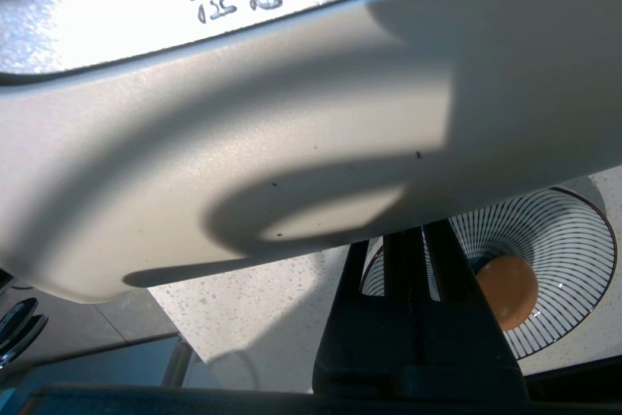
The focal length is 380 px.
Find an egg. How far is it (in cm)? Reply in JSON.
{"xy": [506, 277], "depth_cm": 24.8}
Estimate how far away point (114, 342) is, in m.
1.496
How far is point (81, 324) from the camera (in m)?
1.442
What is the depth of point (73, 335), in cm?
146.1
